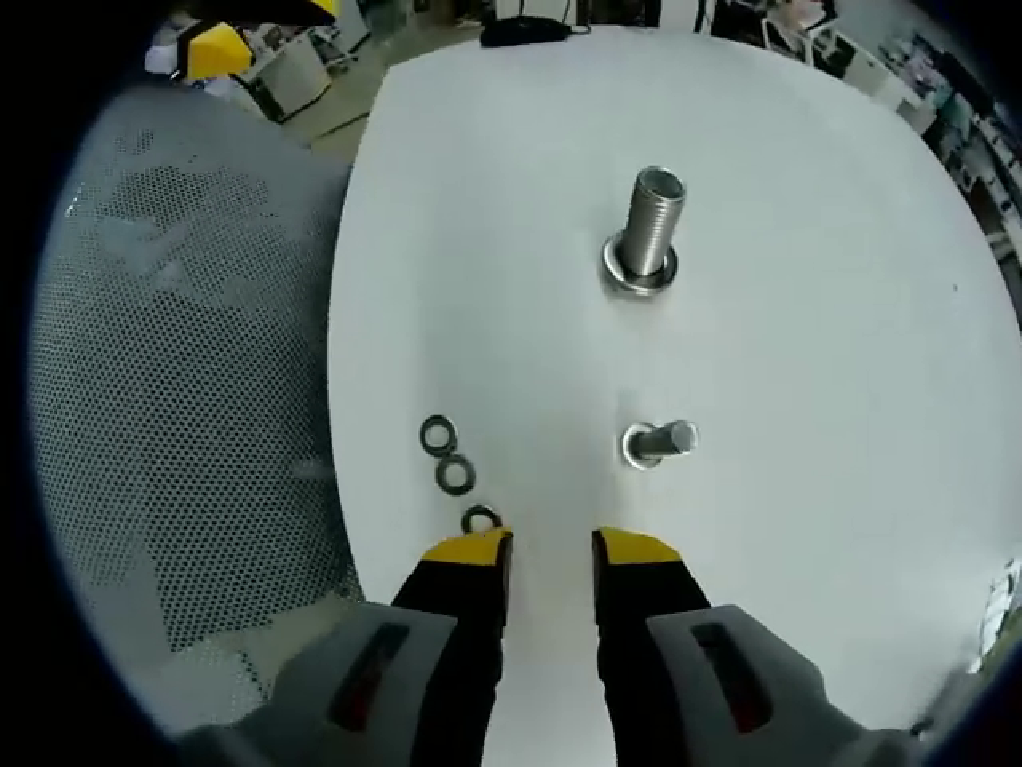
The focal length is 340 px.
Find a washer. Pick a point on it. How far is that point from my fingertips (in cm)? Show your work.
Where the fingertips would meet: pixel (561, 521), depth ~ 12.8 cm
Washer: pixel (438, 451), depth ~ 15.5 cm
Forward = object depth - fingertip depth = 15.5 - 12.8 = 2.7 cm
Right of the fingertips ~ -5.7 cm
Down from the fingertips ~ -2.3 cm
Straight-line distance = sqrt(forward**2 + right**2 + down**2) = sqrt(2.7**2 + (-5.7)**2 + (-2.3)**2) = 6.7 cm
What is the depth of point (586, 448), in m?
0.150
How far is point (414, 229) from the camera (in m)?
0.189
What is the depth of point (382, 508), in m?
0.152
